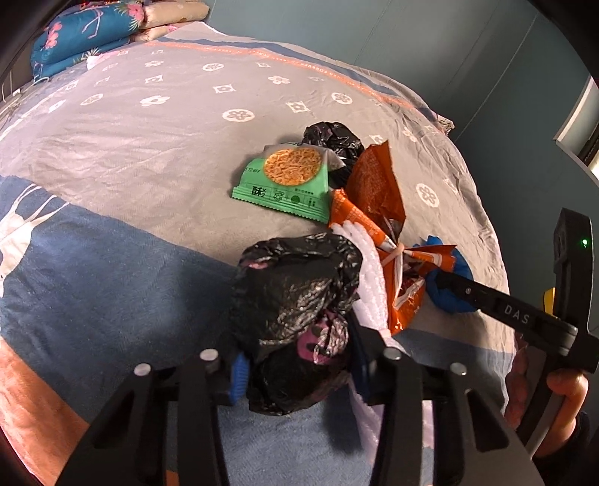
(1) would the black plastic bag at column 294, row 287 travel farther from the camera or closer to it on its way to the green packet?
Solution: Farther.
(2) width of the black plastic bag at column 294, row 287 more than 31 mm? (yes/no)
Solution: Yes.
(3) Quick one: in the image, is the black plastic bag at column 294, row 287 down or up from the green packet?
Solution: Down.
